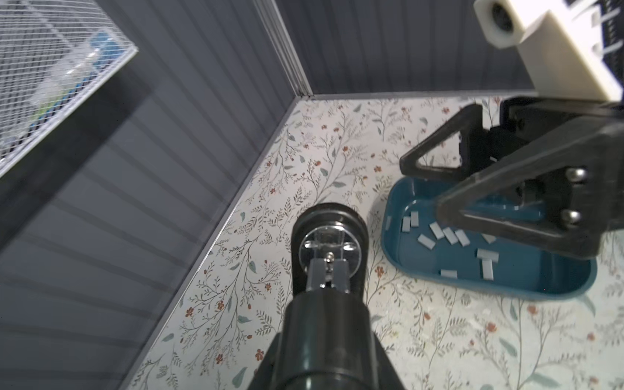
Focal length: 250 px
The camera sees the surface at (210, 118) at a depth of sixty centimetres.
Along the camera's viewing axis, the surface at (475, 82) is fifty-eight centimetres out.
From the camera, the surface at (91, 293) is more distant than the surface at (526, 57) by twenty-nine centimetres.
The distance between the lens and the surface at (108, 327) is forty-nine centimetres.
The Euclidean distance from the surface at (91, 293) to the surface at (475, 82) measures eighty-nine centimetres.
The estimated depth of the surface at (573, 249) from the camera is twelve centimetres.
The surface at (569, 79) lies at roughly fourteen centimetres from the camera.
